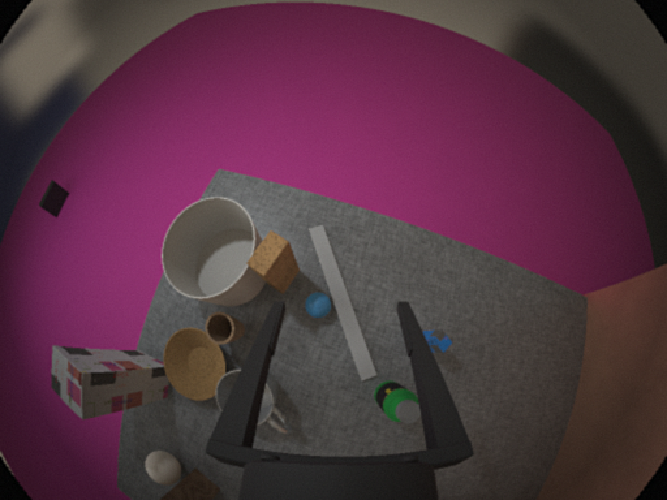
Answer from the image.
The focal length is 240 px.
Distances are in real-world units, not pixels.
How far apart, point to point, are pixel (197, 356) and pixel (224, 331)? ~3.1 inches
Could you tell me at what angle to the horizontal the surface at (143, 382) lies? ~90°
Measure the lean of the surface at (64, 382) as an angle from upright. ~90°
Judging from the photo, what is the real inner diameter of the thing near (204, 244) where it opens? ~5.8 inches
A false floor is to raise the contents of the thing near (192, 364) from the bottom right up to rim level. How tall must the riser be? ~1.2 inches
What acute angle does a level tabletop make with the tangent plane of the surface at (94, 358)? ~90°
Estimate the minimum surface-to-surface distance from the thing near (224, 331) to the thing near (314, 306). ~4.1 inches
